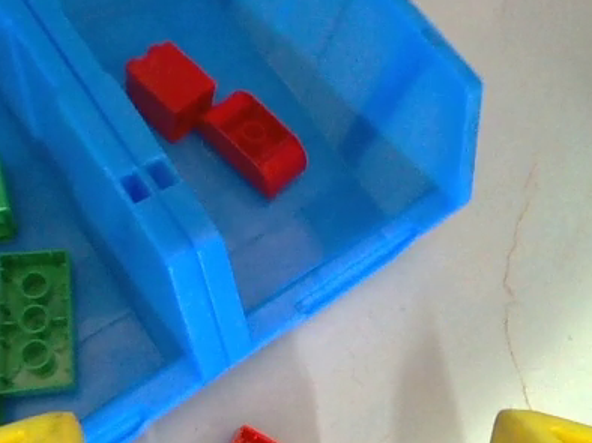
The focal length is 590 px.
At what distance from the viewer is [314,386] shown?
0.305m

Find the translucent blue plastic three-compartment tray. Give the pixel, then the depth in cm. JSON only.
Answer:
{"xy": [397, 89], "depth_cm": 29.7}

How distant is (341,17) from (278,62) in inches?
2.75

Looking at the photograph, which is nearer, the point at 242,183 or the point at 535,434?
the point at 535,434

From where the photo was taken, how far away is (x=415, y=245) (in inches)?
13.92

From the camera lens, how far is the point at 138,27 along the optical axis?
360 millimetres

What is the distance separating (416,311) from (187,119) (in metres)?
0.168

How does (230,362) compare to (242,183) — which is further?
(242,183)

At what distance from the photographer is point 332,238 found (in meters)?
0.339

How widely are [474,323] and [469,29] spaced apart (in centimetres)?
22.4

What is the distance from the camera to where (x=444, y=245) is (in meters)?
0.358

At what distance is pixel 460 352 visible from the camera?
1.094 ft

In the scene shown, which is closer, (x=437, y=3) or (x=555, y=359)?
(x=555, y=359)

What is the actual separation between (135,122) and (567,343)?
0.280 m

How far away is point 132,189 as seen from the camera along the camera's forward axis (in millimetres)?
208

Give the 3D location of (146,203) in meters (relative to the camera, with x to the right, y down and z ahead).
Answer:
(-0.052, -0.006, 0.203)

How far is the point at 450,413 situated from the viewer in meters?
0.317

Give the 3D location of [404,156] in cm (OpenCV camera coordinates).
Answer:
(5.8, -3.4, 31.6)
